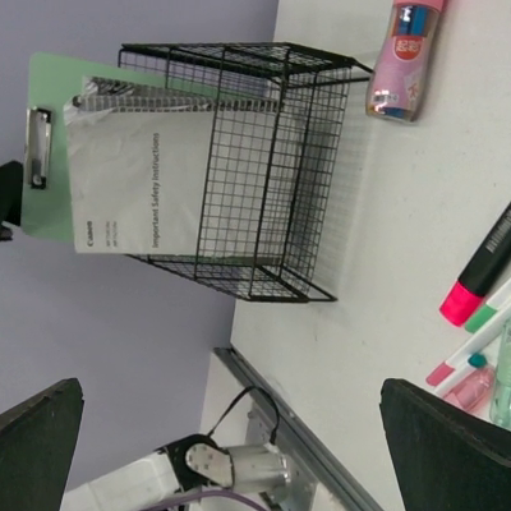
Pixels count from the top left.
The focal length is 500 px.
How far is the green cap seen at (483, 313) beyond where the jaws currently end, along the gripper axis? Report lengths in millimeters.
174 millimeters
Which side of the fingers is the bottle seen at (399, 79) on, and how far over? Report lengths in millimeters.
Right: 149 millimeters
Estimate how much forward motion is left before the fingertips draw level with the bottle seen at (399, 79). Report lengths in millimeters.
362 millimeters
